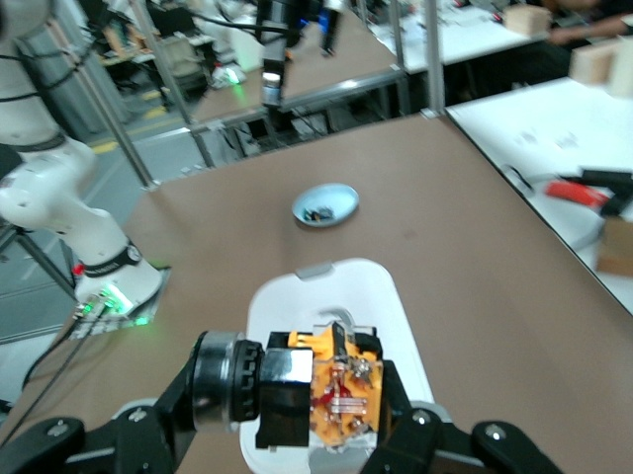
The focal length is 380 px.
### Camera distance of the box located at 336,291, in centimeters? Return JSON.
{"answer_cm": 60.6}

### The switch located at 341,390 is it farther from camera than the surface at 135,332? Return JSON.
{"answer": false}

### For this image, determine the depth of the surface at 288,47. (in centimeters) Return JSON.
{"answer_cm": 57.4}

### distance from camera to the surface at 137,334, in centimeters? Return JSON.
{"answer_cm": 87.5}

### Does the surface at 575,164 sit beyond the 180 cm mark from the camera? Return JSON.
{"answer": false}

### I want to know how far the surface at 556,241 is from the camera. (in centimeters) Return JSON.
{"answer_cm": 79.4}

